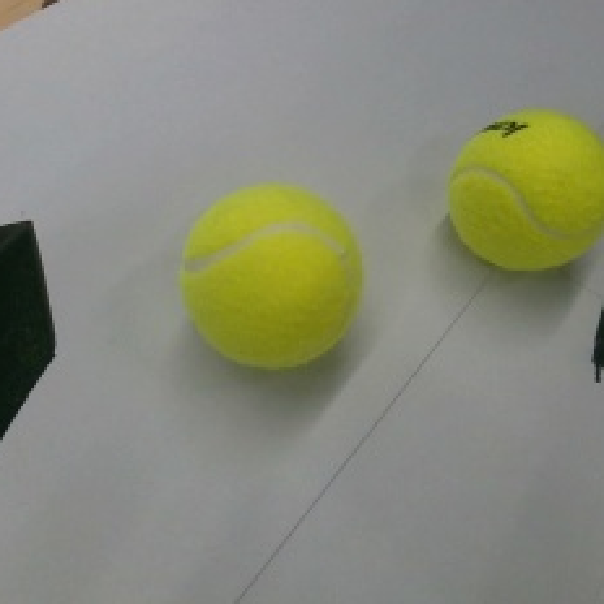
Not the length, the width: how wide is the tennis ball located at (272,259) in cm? 6.1 cm wide.
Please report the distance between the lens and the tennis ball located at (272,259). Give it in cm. 17.9 cm from the camera.
